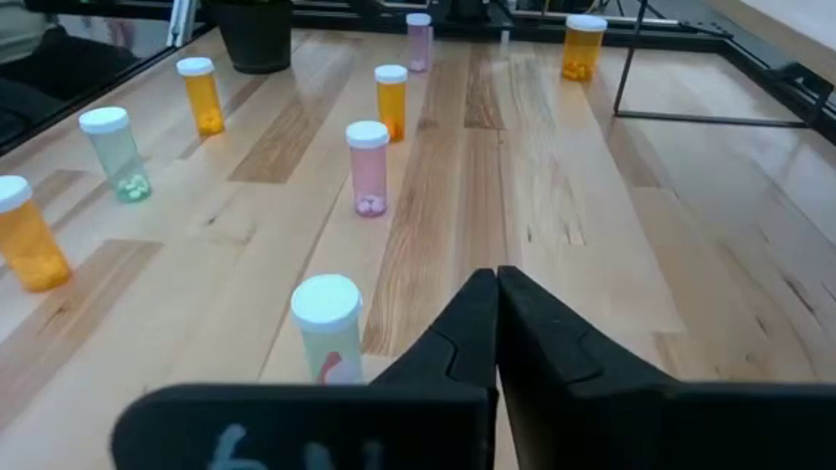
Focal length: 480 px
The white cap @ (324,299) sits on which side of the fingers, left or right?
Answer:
left
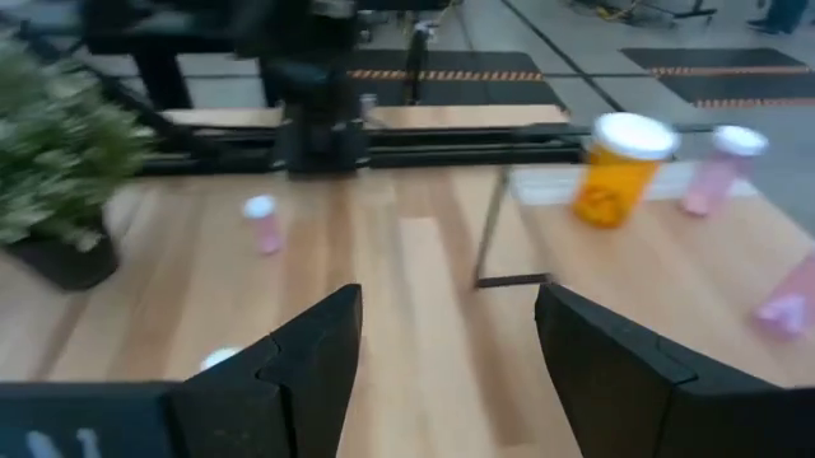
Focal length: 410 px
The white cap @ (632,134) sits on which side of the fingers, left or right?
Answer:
right
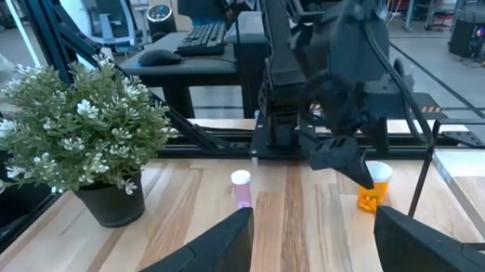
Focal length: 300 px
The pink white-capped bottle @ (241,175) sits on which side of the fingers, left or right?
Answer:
left
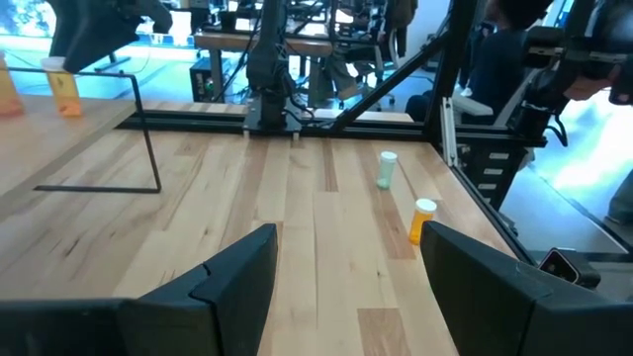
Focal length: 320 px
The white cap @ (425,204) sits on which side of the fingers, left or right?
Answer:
right
